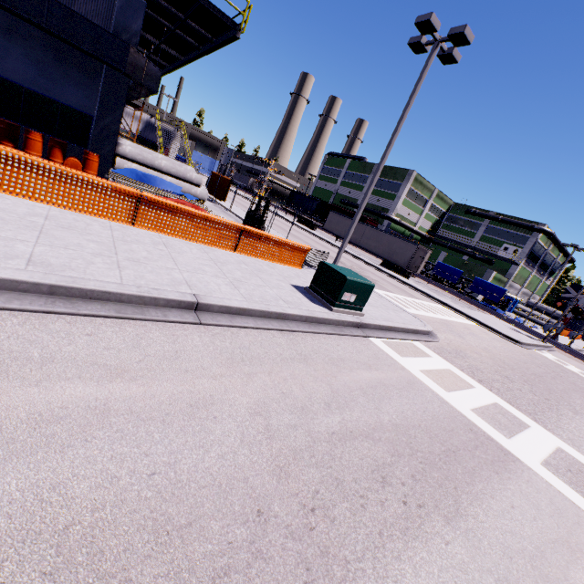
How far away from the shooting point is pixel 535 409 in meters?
8.58

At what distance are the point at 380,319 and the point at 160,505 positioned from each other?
28.0ft

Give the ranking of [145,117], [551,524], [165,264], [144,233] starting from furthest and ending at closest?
[145,117]
[144,233]
[165,264]
[551,524]

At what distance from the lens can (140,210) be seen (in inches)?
328

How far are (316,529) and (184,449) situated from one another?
4.85ft

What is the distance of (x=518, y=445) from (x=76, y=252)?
953 centimetres

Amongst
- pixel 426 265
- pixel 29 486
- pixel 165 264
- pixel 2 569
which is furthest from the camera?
pixel 426 265

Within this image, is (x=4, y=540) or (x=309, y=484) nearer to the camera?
(x=4, y=540)

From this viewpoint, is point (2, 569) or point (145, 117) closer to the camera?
point (2, 569)

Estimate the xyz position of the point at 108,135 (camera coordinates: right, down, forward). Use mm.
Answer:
(-8412, -7160, 13359)

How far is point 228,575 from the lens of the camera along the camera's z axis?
7.13 feet

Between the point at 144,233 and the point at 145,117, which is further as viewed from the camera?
the point at 145,117

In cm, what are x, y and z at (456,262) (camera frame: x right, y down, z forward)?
(2780, -501, 4928)

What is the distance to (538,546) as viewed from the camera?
3674mm

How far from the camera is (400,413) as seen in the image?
208 inches

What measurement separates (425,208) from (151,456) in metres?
60.9

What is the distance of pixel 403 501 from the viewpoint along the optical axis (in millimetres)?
3471

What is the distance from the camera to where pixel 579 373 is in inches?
738

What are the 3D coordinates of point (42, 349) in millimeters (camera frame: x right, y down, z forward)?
(-2916, 666, 3412)

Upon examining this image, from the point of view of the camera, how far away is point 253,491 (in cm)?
284

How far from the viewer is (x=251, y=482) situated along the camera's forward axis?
115 inches

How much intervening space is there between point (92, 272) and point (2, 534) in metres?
3.95

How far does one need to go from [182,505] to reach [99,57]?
1540 cm
